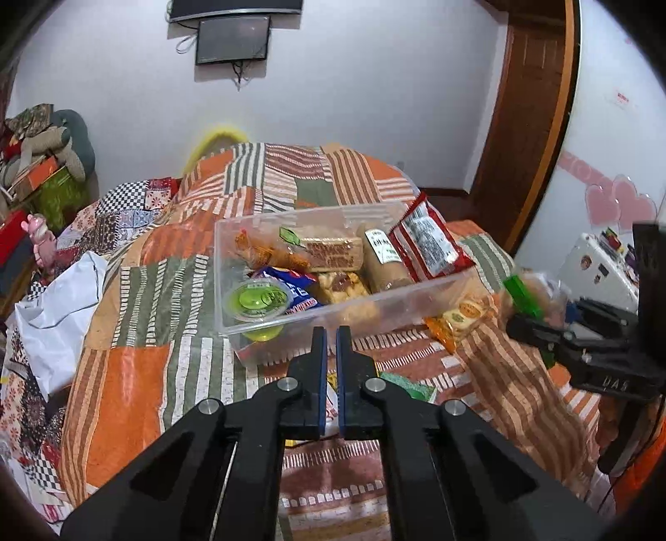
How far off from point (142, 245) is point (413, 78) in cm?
188.7

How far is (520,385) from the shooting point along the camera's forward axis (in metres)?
0.209

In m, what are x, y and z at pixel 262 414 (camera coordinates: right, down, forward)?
(-0.019, 0.040, 0.060)

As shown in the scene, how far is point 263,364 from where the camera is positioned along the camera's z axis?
0.229 m

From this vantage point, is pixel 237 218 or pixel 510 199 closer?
pixel 237 218

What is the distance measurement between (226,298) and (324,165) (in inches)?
24.49

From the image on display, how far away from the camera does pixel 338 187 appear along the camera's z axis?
2.217 ft

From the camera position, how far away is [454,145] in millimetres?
1873

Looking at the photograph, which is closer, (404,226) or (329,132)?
(404,226)

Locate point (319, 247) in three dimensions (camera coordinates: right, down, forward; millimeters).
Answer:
(-17, -25, 286)

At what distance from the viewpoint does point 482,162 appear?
6.288 feet

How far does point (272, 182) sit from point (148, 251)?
35.4cm

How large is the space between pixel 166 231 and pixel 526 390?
21.02 inches

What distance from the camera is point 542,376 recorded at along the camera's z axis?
8.41 inches

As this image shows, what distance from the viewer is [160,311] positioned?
0.254 m

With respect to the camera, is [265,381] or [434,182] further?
[434,182]

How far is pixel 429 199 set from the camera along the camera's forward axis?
2.093 metres

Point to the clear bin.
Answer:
(233, 266)
